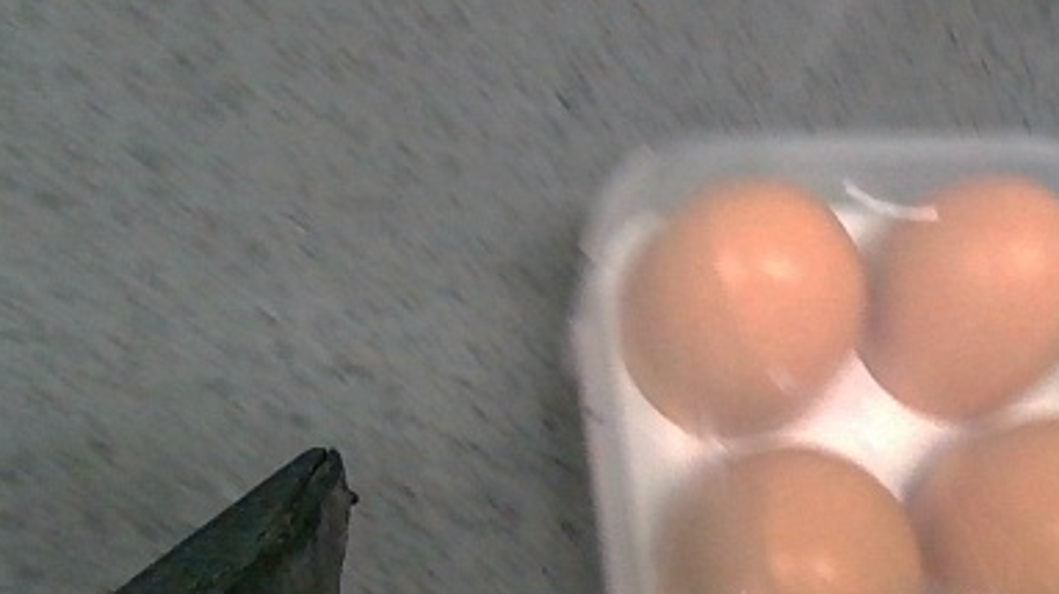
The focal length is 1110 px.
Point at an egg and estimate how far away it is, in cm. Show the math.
Pixel: (745, 308)
Endpoints: (656, 408), (826, 204)
Apparent span = sqrt((826 - 656)^2 + (408 - 204)^2) = 266 px
True span ≈ 4.4 cm
Depth = focal length * true span / apparent span = 1110 * 4.4 / 266 = 18.4 cm
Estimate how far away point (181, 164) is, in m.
0.22
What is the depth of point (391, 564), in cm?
19.4
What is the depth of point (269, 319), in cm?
20.8
